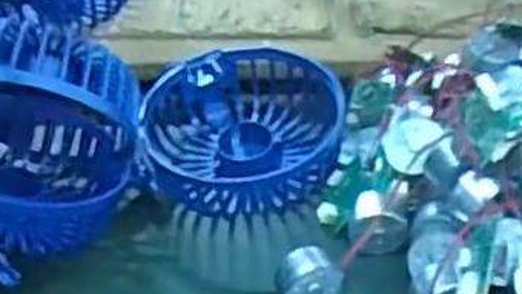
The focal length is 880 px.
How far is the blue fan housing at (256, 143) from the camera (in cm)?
40.7
